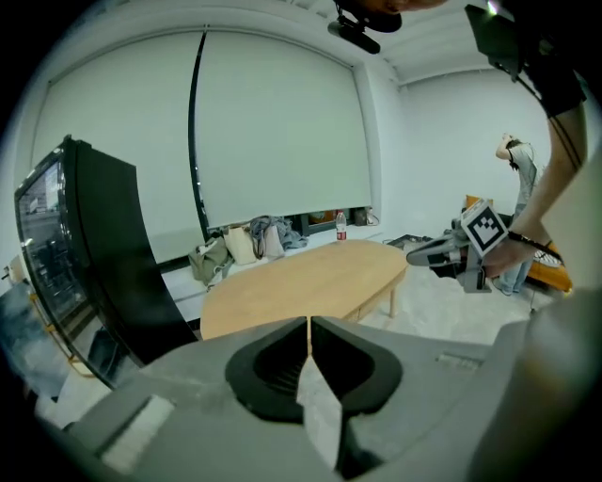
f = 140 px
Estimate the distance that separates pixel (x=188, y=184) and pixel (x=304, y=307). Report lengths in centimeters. approx. 101.0 cm
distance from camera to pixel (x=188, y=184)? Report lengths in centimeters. approx. 73.9 cm
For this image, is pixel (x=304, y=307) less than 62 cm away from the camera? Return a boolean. true
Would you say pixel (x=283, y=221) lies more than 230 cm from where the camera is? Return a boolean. false
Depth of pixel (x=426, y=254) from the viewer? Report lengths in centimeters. approx. 21.6 cm
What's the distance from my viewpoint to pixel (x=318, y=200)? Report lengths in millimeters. approx. 1271 mm
